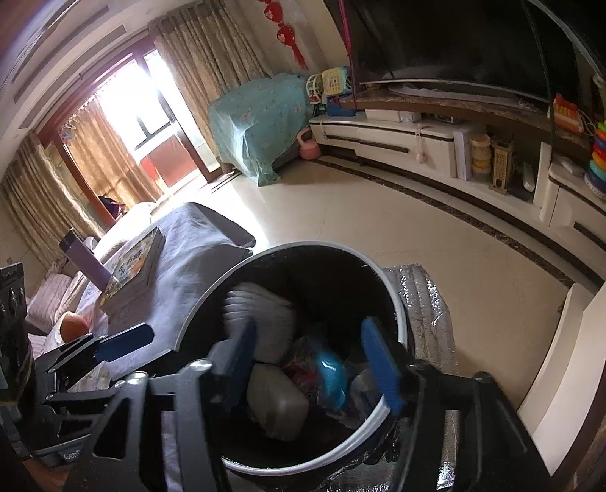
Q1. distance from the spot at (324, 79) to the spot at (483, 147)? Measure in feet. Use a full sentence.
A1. distance from the spot at (324, 79) to the spot at (483, 147) is roughly 3.7 ft

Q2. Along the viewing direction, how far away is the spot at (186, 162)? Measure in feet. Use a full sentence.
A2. The camera sees the spot at (186, 162) at a depth of 10.2 ft.

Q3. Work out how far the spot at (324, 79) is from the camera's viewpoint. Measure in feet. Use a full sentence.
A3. The camera is separated from the spot at (324, 79) by 4.0 ft.

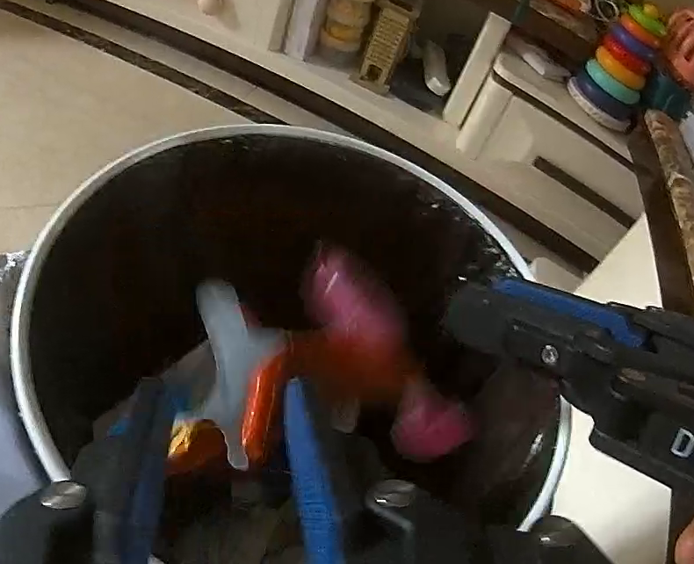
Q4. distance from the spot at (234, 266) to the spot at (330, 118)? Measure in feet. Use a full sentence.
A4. distance from the spot at (234, 266) to the spot at (330, 118) is roughly 3.0 ft

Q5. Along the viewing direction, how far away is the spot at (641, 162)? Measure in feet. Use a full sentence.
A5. The camera sees the spot at (641, 162) at a depth of 2.2 ft.

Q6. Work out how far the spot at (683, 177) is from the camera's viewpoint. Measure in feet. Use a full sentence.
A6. The camera is separated from the spot at (683, 177) by 1.9 ft.

